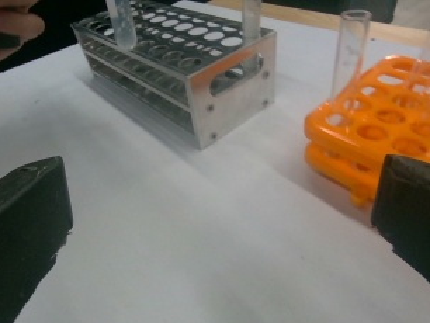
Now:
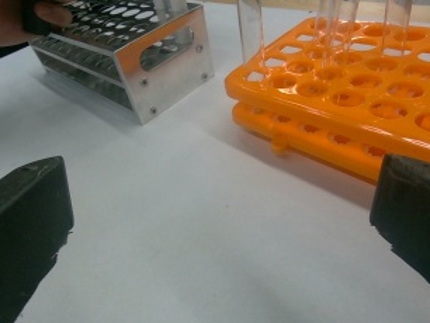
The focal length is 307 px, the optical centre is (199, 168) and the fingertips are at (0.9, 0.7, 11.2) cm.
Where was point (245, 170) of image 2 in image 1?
[318, 217]
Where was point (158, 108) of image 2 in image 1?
[218, 133]
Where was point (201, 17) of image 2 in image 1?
[273, 43]
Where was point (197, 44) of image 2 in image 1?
[264, 70]
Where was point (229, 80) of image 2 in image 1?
[310, 121]
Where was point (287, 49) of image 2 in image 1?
[368, 90]
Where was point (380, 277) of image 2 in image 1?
out of view
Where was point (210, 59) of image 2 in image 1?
[273, 85]
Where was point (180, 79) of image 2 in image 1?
[243, 104]
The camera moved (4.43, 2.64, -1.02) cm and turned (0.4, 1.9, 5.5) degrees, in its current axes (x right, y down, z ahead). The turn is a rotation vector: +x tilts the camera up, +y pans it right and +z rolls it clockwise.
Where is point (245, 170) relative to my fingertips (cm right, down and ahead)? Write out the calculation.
In image 1: (318, 217)
Lens distortion: small
Without the rotation = (318, 217) rotated by (-0.4, -1.9, -5.5) degrees = (311, 208)
Disparity in x = 311 − 245 = 66 px
Pixels from centre = 311 − 199 = 112 px
Depth = (focal length × move right − pixels from centre × move ahead) / disparity = (307 × 4.43 − 112 × (-1.02)) / 66 = (1360.01 − (-114.24)) / 66 = 1474.25 / 66 = 22.3 cm
Right of the camera = (x − centre x) × depth / focal length = (245 − 199) × 22.3 / 307 = 3.3 cm
Down from the camera = (y − centre y) × depth / focal length = (170 − 168) × 22.3 / 307 = 0.1 cm
Offset = (right, down, depth) − fingertips = (3.3, 0.1, 22.3) − (0.9, 0.7, 11.2) = (2.4, -0.6, 11.1) cm
Between the fingers? no
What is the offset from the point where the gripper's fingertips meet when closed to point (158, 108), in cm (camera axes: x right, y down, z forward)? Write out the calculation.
In image 1: (218, 133)
Lens distortion: small
Without the rotation = (218, 133) rotated by (-0.4, -1.9, -5.5) degrees = (204, 134)
Disparity in x = 204 − 158 = 46 px
Pixels from centre = 204 − 199 = 5 px
Depth = (focal length × move right − pixels from centre × move ahead) / disparity = (307 × 4.43 − 5 × (-1.02)) / 46 = (1360.01 − (-5.1)) / 46 = 1365.11 / 46 = 29.7 cm
Right of the camera = (x − centre x) × depth / focal length = (158 − 199) × 29.7 / 307 = -4.0 cm
Down from the camera = (y − centre y) × depth / focal length = (108 − 168) × 29.7 / 307 = -5.8 cm
Offset = (right, down, depth) − fingertips = (-4.0, -5.8, 29.7) − (0.9, 0.7, 11.2) = (-4.9, -6.5, 18.5) cm
Between the fingers? no
